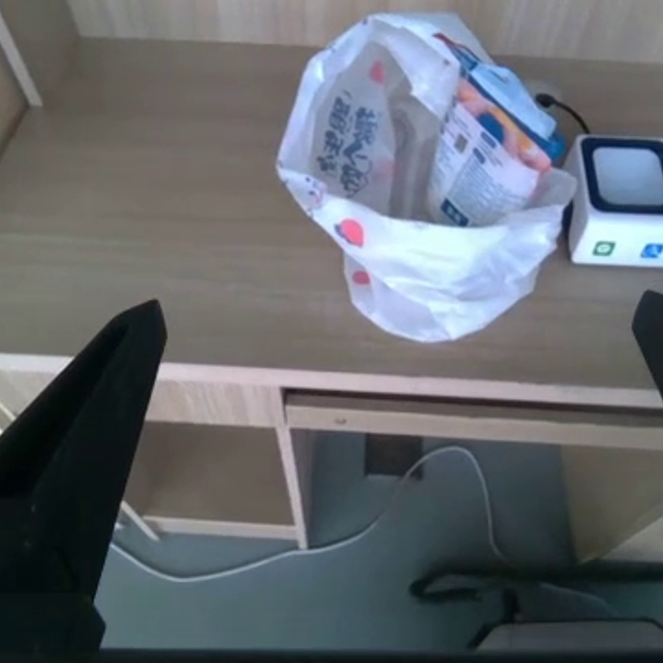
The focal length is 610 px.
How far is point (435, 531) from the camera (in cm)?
112.2
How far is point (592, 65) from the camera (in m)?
0.747
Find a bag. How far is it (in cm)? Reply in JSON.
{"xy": [437, 277], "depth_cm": 47.6}
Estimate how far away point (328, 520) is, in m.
1.130
